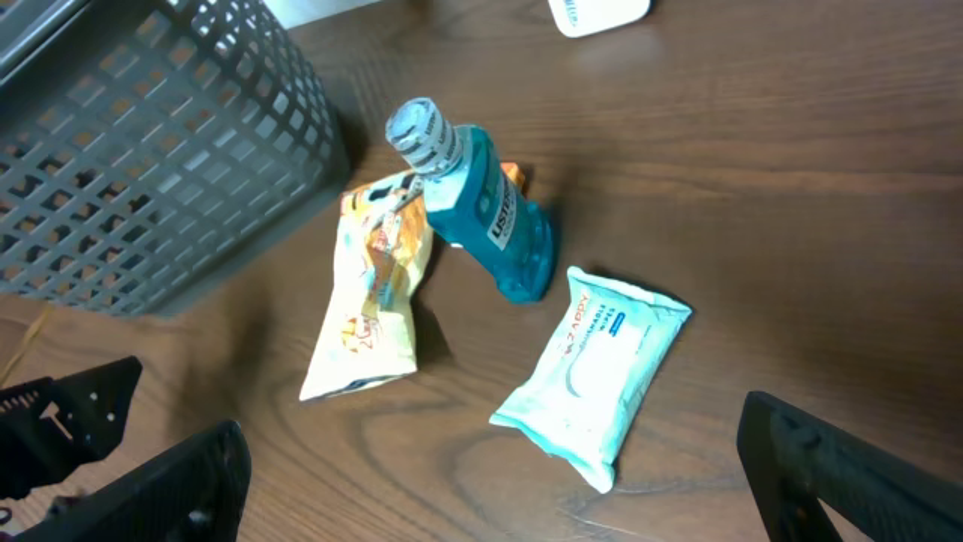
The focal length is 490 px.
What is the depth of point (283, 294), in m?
0.514
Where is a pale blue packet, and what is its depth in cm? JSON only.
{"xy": [574, 407], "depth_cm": 29.5}
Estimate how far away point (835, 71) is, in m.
0.343
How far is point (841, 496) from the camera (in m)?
0.068
